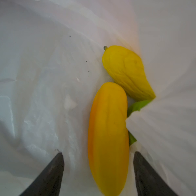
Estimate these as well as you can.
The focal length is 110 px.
The estimated depth of the long orange-yellow fruit at column 108, row 132 from the camera is 5.2 inches.
Of pixel column 48, row 178 and pixel column 94, row 79, the lower depth value goes to pixel column 48, row 178.
From where the picture was taken, pixel column 26, row 139 is about 5.5 inches away.
